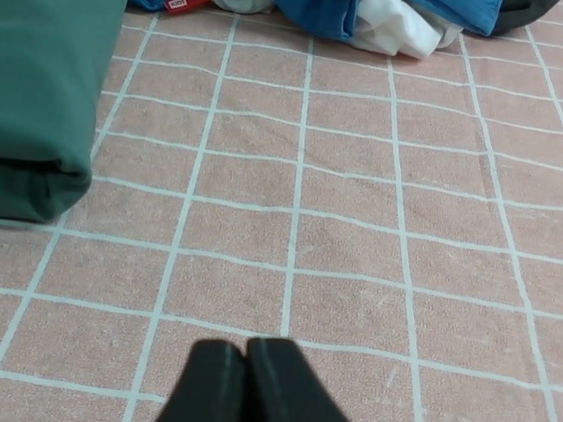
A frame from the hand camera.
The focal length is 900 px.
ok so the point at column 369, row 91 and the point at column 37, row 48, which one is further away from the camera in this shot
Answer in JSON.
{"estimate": "point at column 369, row 91"}

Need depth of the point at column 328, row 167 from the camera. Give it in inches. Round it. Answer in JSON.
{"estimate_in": 17}

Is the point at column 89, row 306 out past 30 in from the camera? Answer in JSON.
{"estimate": false}

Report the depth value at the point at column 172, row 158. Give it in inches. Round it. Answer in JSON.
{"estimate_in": 16}

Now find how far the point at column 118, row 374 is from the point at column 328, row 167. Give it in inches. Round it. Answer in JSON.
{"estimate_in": 6}

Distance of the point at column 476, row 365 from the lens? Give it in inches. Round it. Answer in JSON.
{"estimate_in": 13}

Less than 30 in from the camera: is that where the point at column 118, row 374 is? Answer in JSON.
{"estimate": true}

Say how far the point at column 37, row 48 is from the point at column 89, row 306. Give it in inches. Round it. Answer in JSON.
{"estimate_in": 5}

